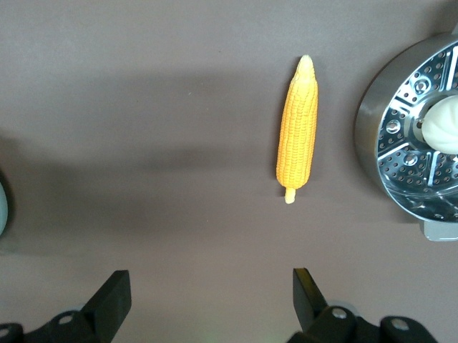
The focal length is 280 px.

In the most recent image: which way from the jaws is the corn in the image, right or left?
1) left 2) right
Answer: 2) right
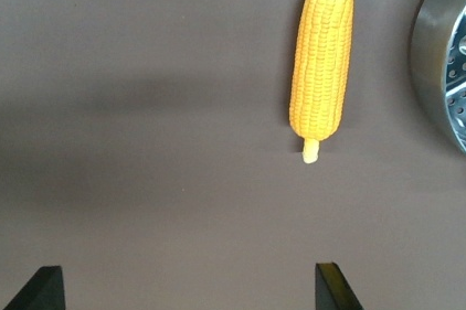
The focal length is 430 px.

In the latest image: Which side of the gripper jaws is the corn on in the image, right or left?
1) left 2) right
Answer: 2) right
